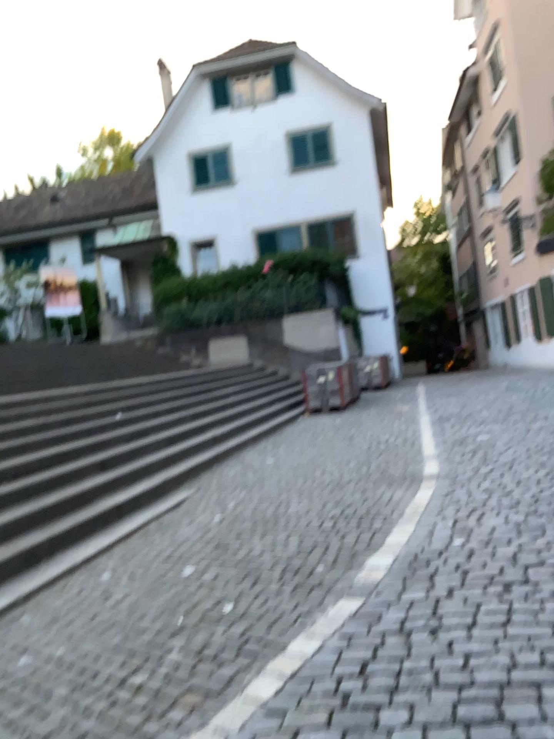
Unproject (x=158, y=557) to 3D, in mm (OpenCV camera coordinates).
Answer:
(-832, 1392, 4418)

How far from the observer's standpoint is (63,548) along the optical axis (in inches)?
179

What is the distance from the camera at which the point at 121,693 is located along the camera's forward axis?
269 cm

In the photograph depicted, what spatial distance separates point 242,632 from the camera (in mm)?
3154

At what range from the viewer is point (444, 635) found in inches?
110

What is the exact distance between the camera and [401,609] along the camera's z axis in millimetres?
3148

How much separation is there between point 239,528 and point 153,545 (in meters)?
0.69

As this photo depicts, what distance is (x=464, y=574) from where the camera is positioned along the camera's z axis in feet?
11.4

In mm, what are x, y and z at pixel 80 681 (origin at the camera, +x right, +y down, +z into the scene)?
(-885, 1452, 2820)

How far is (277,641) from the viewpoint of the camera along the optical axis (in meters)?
3.00

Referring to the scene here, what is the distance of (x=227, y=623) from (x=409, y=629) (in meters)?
0.96

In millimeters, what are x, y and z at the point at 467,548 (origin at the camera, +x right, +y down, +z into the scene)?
(1168, 1138, 3781)

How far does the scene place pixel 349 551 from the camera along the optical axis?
4141mm

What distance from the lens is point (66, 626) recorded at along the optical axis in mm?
3428
